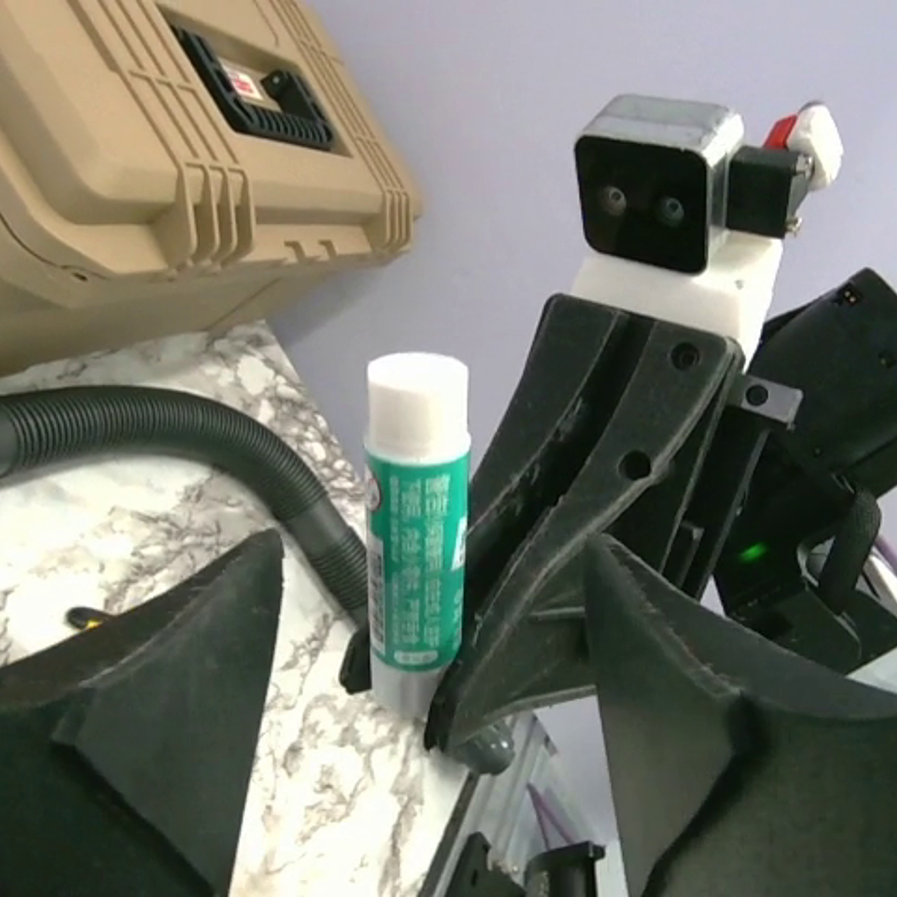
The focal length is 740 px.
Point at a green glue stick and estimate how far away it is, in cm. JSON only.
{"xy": [415, 443], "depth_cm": 12.6}
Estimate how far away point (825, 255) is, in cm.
63.6
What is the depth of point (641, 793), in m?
0.099
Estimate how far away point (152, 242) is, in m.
0.343
